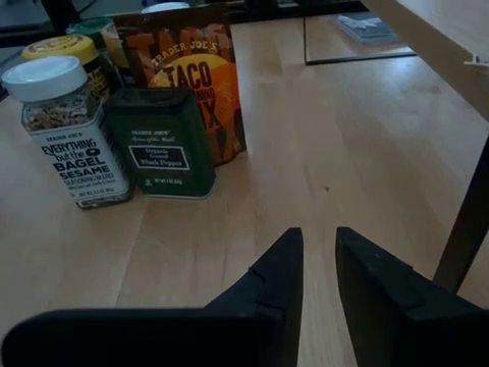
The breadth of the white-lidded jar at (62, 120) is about 4.5 cm.
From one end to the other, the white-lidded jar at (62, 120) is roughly 11.2 cm.
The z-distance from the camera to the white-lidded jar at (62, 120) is 21.5 cm.
